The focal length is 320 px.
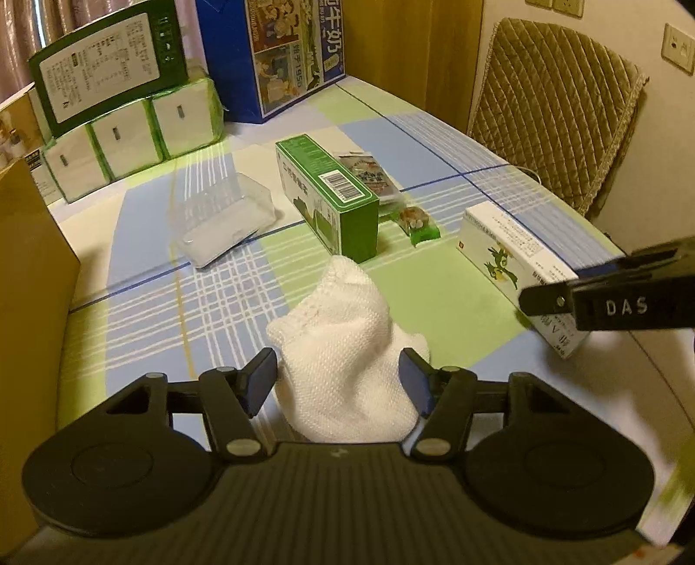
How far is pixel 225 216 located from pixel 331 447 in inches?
10.40

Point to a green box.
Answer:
[329, 201]

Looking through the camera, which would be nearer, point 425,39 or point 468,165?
point 468,165

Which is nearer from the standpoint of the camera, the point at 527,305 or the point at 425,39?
the point at 527,305

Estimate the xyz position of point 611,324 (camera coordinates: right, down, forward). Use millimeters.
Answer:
(122, 22, 105)

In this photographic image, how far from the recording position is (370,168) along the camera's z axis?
0.291 meters

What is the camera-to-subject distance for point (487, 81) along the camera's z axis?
69.1cm

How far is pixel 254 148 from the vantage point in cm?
37.8

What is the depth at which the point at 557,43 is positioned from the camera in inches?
18.43

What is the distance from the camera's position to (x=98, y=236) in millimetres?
281

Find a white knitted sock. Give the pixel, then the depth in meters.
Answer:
(342, 357), 0.136 meters

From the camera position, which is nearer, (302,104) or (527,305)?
(527,305)

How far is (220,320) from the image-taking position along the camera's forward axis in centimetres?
21.3

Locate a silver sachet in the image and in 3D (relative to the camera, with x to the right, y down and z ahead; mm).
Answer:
[370,174], at (28, -92, 283)

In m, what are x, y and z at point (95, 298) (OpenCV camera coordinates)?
(-0.215, 0.020, 0.226)

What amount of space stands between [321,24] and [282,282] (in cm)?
49.3

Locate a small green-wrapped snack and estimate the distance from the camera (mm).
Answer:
(419,221), 258 mm

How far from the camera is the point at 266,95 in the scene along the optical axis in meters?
0.413

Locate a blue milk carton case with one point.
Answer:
[290, 55]

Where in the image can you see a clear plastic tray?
(225, 221)

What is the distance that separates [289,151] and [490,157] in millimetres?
256

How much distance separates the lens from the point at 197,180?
0.337m

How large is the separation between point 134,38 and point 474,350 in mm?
467
